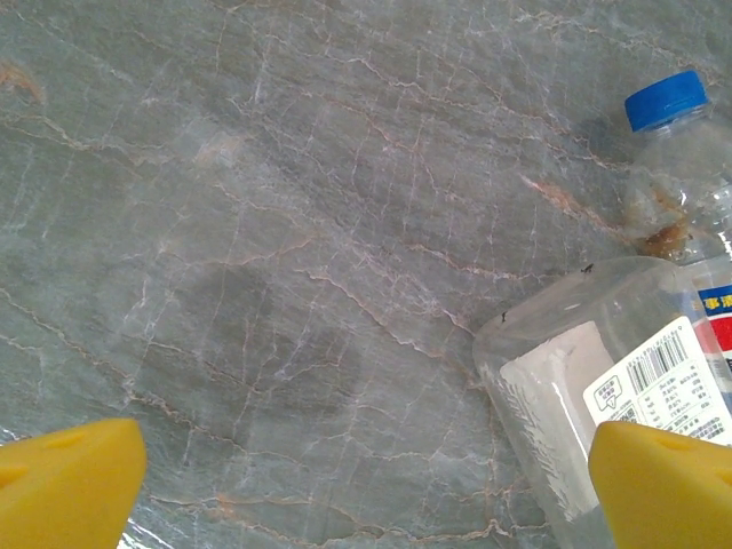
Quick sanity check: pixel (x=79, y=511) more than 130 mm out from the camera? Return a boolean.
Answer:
false
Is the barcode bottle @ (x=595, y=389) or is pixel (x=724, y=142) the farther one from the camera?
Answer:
pixel (x=724, y=142)
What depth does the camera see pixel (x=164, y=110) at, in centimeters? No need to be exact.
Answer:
about 18 cm
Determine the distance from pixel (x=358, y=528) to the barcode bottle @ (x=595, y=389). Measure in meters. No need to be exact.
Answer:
about 0.11 m
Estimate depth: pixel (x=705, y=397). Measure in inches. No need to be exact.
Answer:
about 7 in
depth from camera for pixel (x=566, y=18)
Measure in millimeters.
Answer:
about 234 mm
